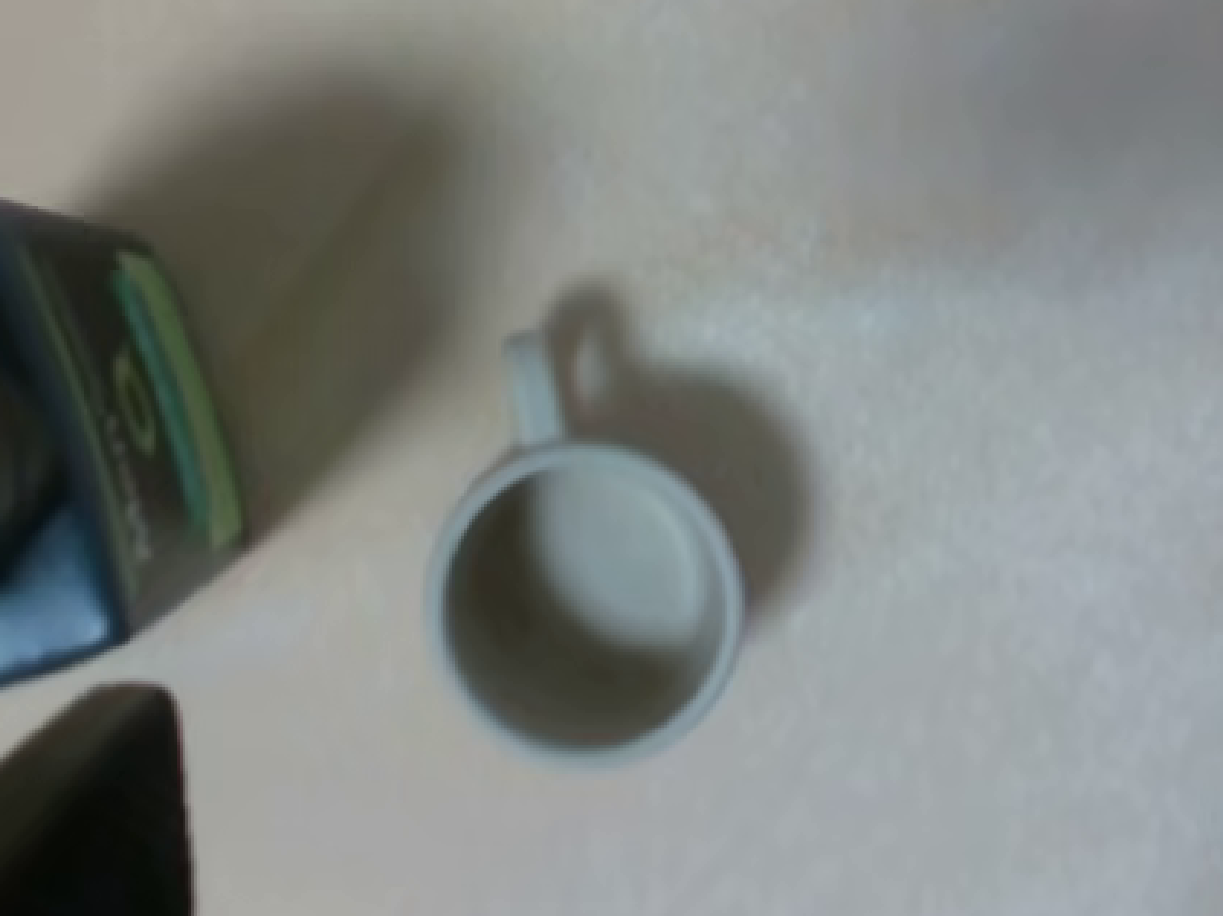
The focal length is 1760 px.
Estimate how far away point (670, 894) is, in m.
0.337
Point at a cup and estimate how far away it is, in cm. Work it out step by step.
Pixel: (586, 581)
Opposite edges: (473, 489), (700, 716)
Size in pixels = √((700 − 473)² + (716 − 489)²) = 321 px
True size ≈ 5.6 cm
Depth = focal length × true size ÷ size in pixels = 1760 × 5.6 ÷ 321 = 30.7 cm
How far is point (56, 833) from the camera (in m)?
0.093
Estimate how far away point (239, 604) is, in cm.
33.0
